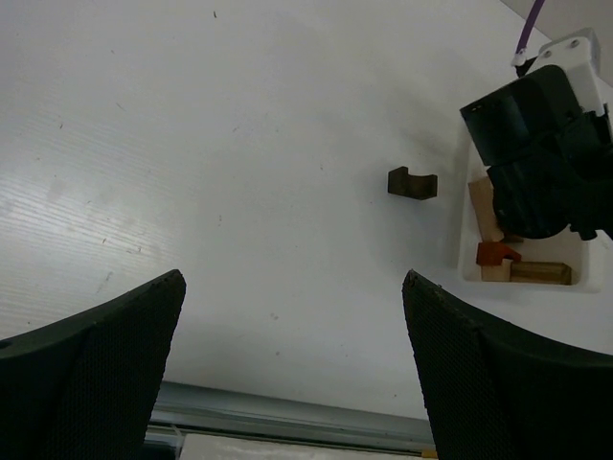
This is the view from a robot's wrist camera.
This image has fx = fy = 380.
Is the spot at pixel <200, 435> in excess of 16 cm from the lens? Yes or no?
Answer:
yes
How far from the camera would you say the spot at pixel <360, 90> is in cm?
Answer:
~49.6 cm
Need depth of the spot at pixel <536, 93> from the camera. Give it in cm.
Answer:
~25.4 cm
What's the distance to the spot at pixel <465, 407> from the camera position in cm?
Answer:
~9.1 cm
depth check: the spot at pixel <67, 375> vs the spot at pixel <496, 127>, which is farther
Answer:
the spot at pixel <496, 127>
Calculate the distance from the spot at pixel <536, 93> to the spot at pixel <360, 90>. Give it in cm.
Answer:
~27.3 cm
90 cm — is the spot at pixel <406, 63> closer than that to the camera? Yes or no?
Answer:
yes
